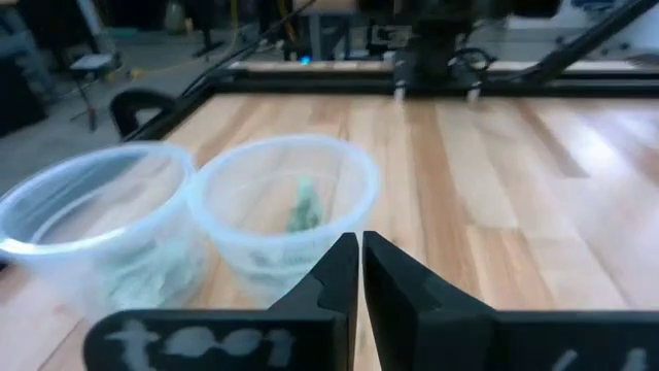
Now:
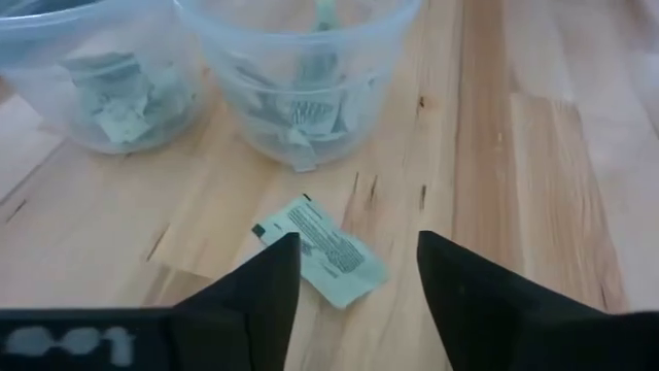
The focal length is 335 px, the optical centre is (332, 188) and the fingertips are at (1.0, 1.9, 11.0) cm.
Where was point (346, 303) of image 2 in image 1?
out of view
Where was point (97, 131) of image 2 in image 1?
[112, 308]
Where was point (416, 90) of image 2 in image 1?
[388, 231]
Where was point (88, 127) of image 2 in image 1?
[105, 306]
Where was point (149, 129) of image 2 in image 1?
[161, 299]
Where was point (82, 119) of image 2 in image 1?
[102, 300]
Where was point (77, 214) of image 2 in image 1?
out of view
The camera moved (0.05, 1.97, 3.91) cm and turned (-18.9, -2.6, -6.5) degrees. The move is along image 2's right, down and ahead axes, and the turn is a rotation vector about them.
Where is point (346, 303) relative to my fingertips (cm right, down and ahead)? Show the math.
Same point in image 1: out of view, so can't triangulate
Depth: about 14.3 cm
Right of the camera = (x - centre x) * depth / focal length = (346 - 332) * 14.3 / 335 = 0.6 cm
Down from the camera = (y - centre y) * depth / focal length = (303 - 188) * 14.3 / 335 = 4.9 cm
From the fingertips = (right, down, depth) - fingertips = (0.6, 4.9, 14.3) - (1.0, 1.9, 11.0) = (-0.4, 3.0, 3.3) cm
If I closed now, would that point be between the fingertips? no
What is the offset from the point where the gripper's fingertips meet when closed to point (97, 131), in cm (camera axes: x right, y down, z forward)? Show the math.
Same point in image 1: (112, 308)
Lens distortion: small
With the camera's turn undone = (112, 308) rotated by (18.9, 2.6, 6.5) degrees = (138, 169)
Disparity in x = 138 - 97 = 41 px
Pixels from centre = 138 - 332 = -194 px
Depth = (focal length * move right - pixels from centre * move ahead) / disparity = (335 * 0.05 - (-194) * 3.91) / 41 = (16.75 - (-758.54)) / 41 = 775.29 / 41 = 18.9 cm
Right of the camera: about -13.4 cm
Down from the camera: about -3.3 cm
From the fingertips = (right, down, depth) - fingertips = (-13.4, -3.3, 18.9) - (1.0, 1.9, 11.0) = (-14.4, -5.2, 7.9) cm
If I closed now, would that point be between the fingertips? no
